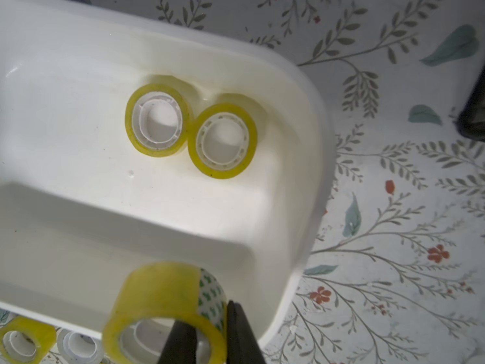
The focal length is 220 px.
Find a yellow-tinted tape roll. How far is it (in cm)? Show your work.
Location: (23, 350)
Edges: (6, 324), (45, 355)
Apparent span = sqrt((45 - 6)^2 + (355 - 324)^2) = 50 px
Physical span ≈ 4.7 cm
Depth = focal length * physical span / apparent span = 220 * 4.7 / 50 = 20.7 cm
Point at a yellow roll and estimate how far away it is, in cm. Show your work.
Location: (226, 165)
Edges: (188, 140), (257, 140)
Apparent span = 257 - 188 = 69 px
Physical span ≈ 4.6 cm
Depth = focal length * physical span / apparent span = 220 * 4.6 / 69 = 14.7 cm
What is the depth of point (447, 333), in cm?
18.0
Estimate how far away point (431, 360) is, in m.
0.187
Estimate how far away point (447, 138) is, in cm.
14.9
